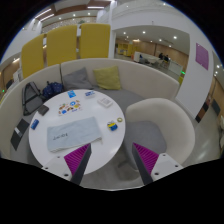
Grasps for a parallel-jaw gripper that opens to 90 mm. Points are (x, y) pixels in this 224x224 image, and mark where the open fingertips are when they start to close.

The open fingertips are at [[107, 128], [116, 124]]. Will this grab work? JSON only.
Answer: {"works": true}

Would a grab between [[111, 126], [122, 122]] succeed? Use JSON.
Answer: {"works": false, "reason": "finger_hits_object"}

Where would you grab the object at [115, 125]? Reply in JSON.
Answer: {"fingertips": [[106, 129], [116, 122]]}

